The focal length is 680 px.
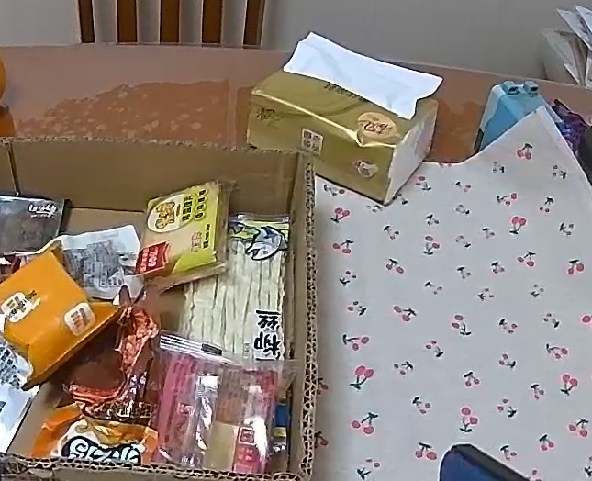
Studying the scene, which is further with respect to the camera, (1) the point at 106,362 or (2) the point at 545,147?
(2) the point at 545,147

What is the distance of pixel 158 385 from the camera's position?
1.162 feet

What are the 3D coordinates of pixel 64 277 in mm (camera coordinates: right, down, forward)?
(-130, 20, 371)

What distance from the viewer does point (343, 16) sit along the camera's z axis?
135.2 centimetres

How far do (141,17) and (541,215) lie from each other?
97.4cm

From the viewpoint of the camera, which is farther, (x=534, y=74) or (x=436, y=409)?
(x=534, y=74)

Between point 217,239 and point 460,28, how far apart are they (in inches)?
44.07

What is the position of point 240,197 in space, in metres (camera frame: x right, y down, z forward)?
(-0.039, -0.030, 0.485)

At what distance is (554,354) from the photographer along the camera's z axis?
1.484 feet

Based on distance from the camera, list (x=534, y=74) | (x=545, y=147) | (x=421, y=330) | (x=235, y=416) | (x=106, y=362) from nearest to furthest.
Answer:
(x=235, y=416), (x=106, y=362), (x=421, y=330), (x=545, y=147), (x=534, y=74)

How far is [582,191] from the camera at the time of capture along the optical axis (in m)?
0.50

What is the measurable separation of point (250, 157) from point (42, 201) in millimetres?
152

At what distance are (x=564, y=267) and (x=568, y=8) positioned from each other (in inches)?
41.10

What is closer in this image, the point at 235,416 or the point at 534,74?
the point at 235,416

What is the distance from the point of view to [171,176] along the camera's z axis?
1.553ft

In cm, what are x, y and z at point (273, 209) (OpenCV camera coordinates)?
(-1.6, -2.2, 49.2)

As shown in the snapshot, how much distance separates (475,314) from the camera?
1.548 ft

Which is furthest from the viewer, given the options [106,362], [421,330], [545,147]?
[545,147]

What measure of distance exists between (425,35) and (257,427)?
1.21 meters

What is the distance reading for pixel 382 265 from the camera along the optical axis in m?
0.49

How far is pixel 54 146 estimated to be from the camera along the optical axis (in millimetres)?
453

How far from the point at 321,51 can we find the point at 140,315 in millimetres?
320

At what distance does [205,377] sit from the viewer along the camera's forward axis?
1.130ft
